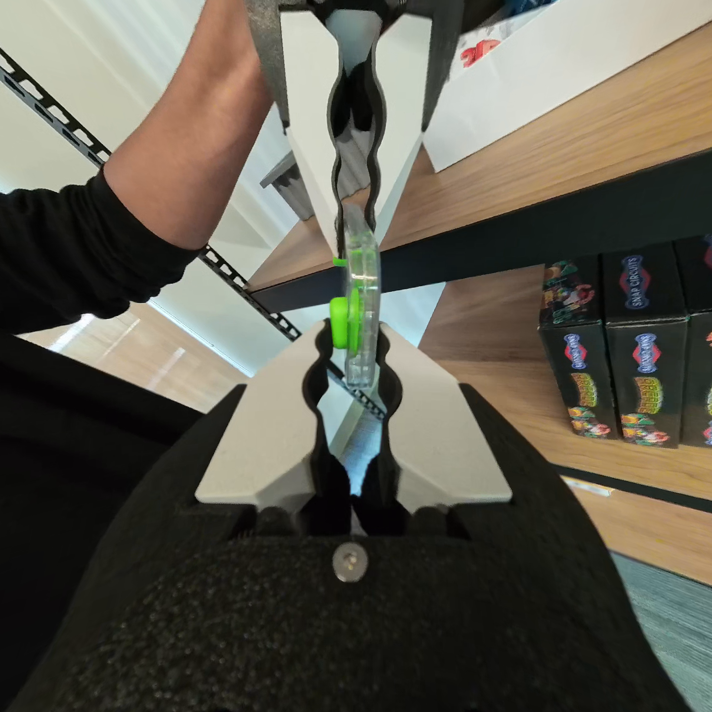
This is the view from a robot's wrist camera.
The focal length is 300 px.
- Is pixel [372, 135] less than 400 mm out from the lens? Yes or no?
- Yes
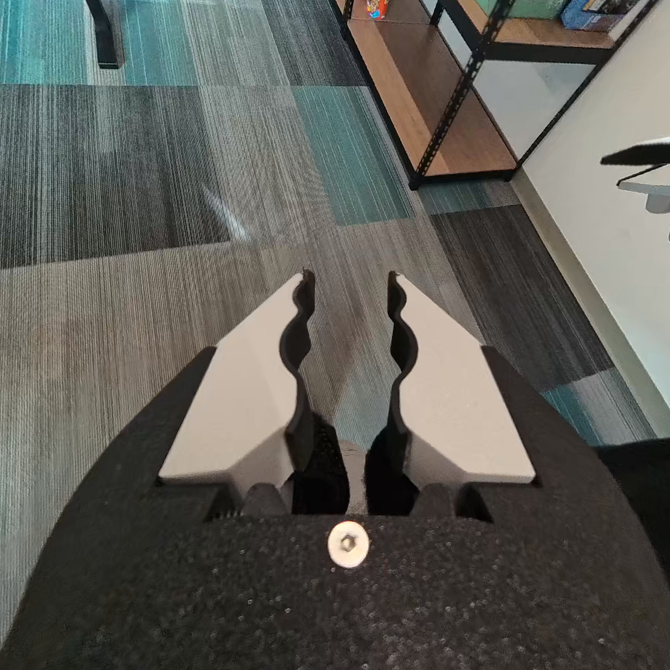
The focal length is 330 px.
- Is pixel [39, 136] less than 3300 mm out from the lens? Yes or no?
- Yes
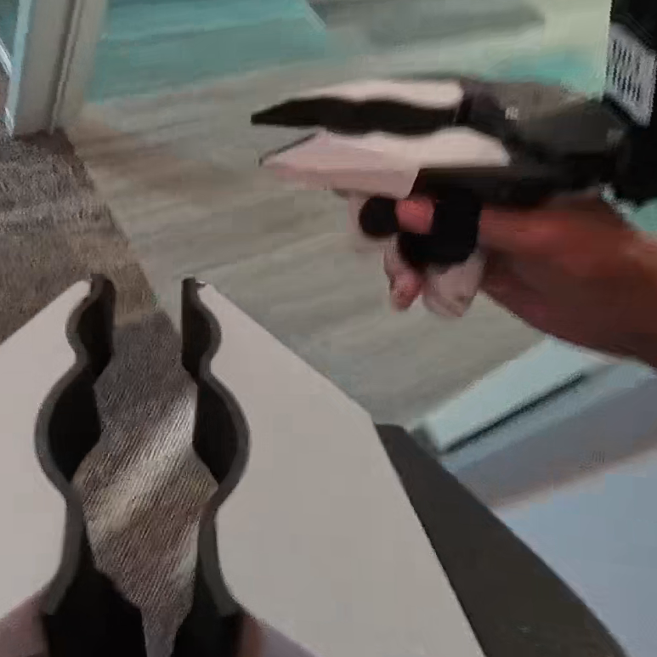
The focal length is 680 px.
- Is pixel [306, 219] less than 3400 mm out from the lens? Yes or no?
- Yes
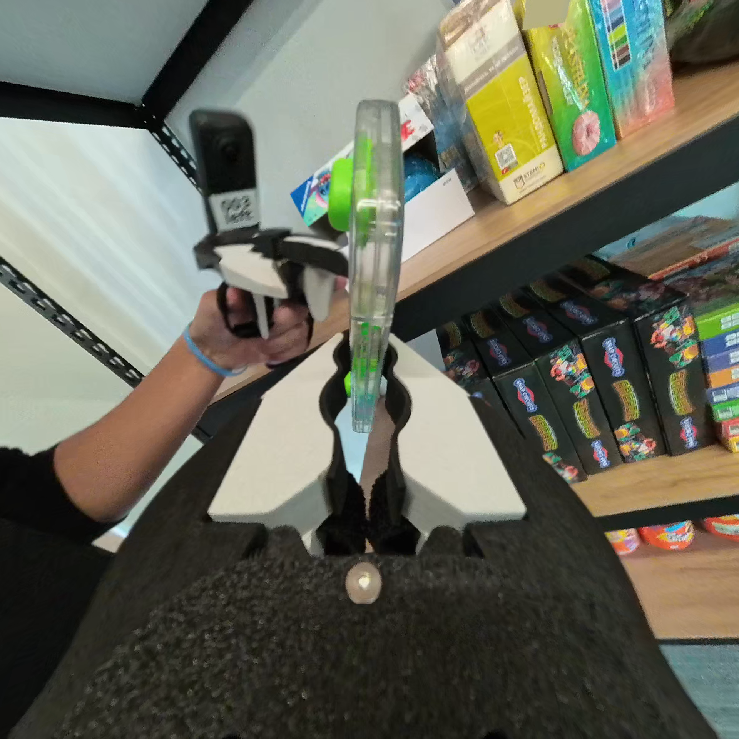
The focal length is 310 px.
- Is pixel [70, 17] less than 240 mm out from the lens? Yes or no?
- No
